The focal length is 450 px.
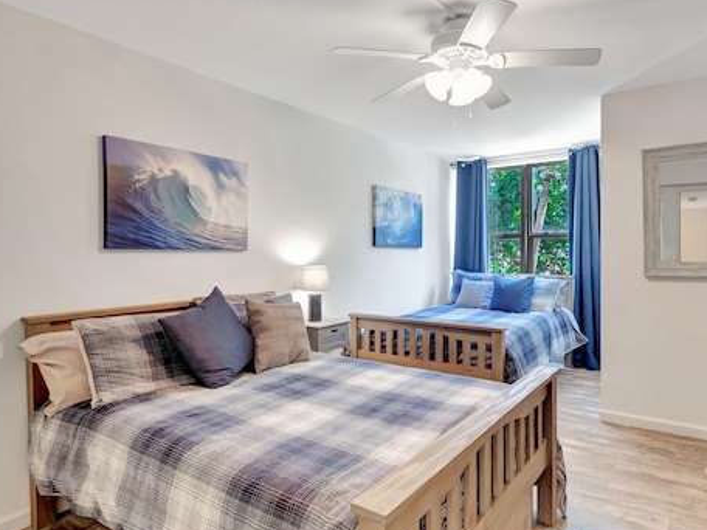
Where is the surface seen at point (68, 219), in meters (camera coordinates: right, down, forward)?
(-1.40, -0.23, 2.42)

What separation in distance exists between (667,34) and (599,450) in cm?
241

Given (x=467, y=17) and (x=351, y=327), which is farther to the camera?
(x=351, y=327)

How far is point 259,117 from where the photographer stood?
330 cm

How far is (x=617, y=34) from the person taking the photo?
2208 mm

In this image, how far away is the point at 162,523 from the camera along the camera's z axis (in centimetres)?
154

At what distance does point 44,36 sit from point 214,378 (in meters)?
1.83

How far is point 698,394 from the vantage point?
2767 mm

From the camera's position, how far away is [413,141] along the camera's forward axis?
15.3ft

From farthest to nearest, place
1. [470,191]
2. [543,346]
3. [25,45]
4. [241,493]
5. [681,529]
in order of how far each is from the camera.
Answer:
[470,191] → [543,346] → [25,45] → [681,529] → [241,493]

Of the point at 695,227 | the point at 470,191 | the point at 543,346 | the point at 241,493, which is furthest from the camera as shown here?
the point at 470,191

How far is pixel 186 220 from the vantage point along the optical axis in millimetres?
2872

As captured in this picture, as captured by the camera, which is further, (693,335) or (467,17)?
(693,335)

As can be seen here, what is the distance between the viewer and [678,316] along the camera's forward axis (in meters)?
2.83

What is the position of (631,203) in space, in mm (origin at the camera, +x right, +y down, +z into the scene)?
(1962, -432, 3001)

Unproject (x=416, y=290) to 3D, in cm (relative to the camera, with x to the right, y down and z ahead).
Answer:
(72, 28, 501)

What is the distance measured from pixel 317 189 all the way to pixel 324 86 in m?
0.91

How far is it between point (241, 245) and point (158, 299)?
2.10 ft

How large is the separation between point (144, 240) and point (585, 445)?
295cm

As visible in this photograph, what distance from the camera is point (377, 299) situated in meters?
4.43

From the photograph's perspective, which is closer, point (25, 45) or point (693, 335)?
point (25, 45)

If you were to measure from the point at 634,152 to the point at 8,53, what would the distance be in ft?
11.8

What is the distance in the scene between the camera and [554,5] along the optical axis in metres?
1.94
